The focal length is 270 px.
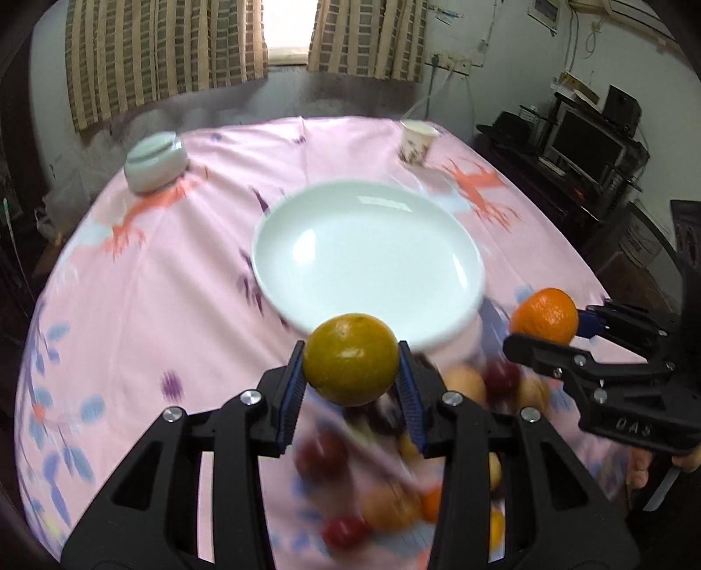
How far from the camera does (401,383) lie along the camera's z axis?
9.9 cm

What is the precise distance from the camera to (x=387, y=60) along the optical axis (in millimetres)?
740

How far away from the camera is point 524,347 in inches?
4.72

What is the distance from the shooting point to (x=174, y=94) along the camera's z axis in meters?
0.660

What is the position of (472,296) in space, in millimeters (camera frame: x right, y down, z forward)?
(124, 19, 255)

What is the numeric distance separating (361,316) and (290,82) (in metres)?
1.140

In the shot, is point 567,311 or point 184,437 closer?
point 184,437

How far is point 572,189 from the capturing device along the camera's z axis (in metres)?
0.765

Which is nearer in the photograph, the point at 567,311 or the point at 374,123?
the point at 567,311

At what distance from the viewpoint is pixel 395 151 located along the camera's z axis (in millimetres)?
524

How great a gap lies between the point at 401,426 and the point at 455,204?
0.350 meters

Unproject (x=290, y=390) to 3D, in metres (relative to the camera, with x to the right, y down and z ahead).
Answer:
(-0.020, 0.038, 0.084)

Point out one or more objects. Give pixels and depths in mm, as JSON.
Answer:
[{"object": "greenish-yellow citrus", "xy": [350, 359], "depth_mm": 94}, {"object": "white plate", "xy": [280, 262], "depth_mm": 285}]

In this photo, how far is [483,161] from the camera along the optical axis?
53.6cm

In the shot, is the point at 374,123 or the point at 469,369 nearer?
the point at 469,369

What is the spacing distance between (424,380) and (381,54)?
1.052 m

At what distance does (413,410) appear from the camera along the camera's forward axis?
0.266 feet
